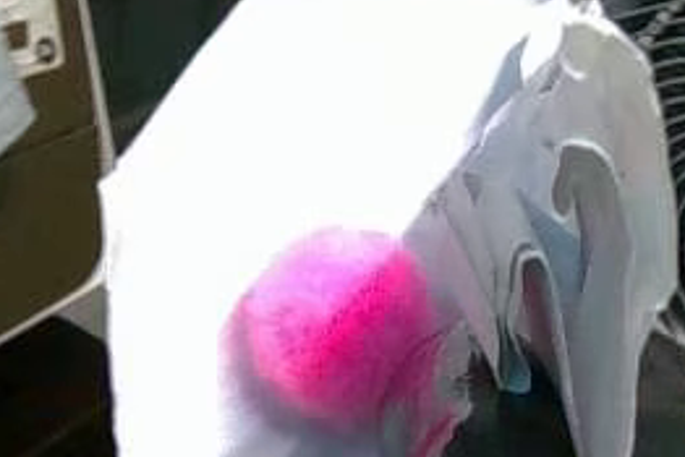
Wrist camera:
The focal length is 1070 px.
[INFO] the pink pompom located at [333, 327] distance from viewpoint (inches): 4.4
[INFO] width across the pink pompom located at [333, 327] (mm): 22
